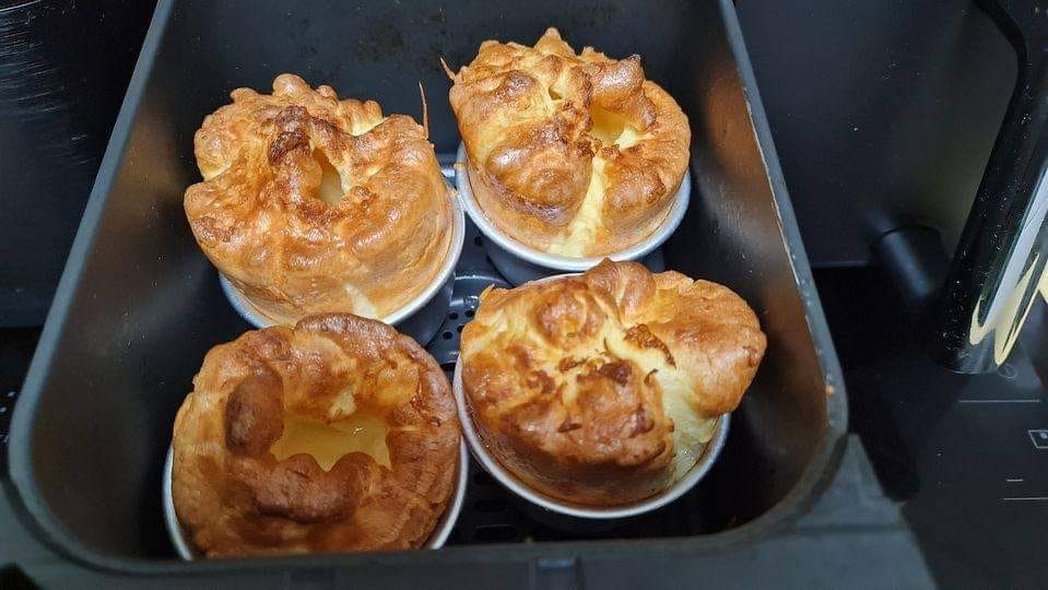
Any idea how wide the browned crust seen at <602, 376> is?
8.2 cm.
Could you tell me the width of the metal baking cup seen at <431, 543>?
8.2 cm.
